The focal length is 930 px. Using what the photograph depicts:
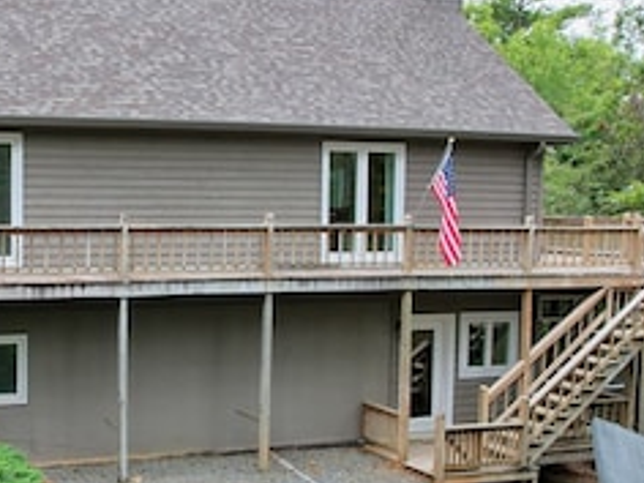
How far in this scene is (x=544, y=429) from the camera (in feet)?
49.4

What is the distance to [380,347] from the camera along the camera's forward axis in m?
16.7

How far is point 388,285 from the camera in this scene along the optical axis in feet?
48.2

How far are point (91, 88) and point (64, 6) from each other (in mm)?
2820

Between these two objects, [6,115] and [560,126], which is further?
[560,126]

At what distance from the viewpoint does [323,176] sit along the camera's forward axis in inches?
633

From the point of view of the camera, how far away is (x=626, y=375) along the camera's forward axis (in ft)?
63.8

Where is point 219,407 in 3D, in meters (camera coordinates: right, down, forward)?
(-1.70, 2.74, 15.17)

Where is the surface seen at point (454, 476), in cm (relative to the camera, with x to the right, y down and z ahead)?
(188, 348, 1422)

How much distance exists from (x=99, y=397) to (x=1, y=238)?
116 inches

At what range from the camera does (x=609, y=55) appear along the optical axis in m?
31.7

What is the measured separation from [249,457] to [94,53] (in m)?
7.12

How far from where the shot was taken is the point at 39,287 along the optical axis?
12.2m

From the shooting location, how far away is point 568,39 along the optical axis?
1438 inches

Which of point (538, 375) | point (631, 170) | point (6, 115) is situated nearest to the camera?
point (6, 115)

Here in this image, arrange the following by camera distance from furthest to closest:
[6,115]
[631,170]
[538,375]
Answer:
[631,170] > [538,375] > [6,115]

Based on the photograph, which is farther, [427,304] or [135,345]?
[427,304]

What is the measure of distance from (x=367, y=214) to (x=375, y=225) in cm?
122

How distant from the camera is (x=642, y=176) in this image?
99.2ft

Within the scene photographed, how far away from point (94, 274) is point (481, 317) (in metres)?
7.88

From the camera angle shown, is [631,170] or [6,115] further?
[631,170]

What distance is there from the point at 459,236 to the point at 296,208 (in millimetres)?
2676

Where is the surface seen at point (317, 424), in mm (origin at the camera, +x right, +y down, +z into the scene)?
(-115, 3141, 16086)
